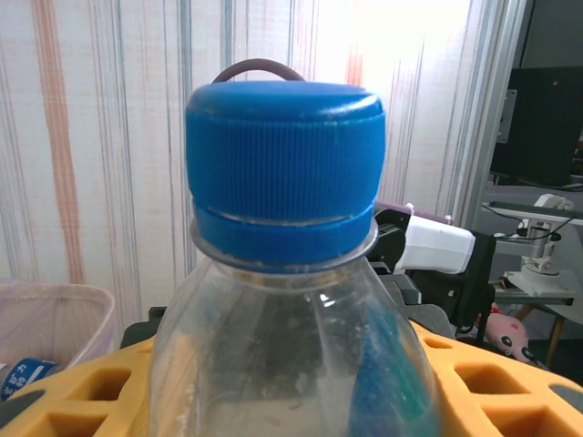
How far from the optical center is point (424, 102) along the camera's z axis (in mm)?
665

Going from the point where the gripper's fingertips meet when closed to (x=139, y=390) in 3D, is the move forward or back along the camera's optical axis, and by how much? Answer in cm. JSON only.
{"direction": "back", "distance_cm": 2.9}

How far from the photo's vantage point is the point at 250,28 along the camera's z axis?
0.605 meters

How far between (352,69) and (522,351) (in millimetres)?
806

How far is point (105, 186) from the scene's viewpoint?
2.161ft

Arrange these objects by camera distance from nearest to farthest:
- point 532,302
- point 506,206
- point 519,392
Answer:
point 519,392
point 506,206
point 532,302

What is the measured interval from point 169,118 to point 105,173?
0.159m

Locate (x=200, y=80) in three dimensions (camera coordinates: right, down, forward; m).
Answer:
(-0.153, -0.239, 0.623)

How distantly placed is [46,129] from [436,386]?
0.743m

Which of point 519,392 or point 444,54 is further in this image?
point 444,54

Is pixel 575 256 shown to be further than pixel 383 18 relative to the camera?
Yes

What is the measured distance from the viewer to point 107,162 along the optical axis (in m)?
0.648

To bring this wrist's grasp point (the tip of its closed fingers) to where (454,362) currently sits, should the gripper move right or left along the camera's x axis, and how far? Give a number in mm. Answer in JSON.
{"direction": "right", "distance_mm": 33}

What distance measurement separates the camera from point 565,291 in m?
1.147

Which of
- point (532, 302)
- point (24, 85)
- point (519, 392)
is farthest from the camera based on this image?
point (532, 302)

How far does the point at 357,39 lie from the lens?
2.047 ft

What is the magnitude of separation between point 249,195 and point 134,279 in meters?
0.742

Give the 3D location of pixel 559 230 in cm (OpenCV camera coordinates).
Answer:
(62.6, 3.4, 80.8)

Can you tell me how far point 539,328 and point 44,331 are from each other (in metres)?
2.459

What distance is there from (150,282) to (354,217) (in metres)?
0.737

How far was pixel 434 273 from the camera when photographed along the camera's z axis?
46.3 centimetres

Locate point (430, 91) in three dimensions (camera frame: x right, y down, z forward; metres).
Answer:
(0.267, -0.233, 0.661)

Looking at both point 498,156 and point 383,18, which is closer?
point 383,18

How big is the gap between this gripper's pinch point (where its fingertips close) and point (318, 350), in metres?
0.044

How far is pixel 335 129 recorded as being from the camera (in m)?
0.047

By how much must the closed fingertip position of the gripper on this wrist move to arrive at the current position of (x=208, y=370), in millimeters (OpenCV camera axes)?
(-13, -10, -38)

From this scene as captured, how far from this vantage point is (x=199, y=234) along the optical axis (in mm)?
61
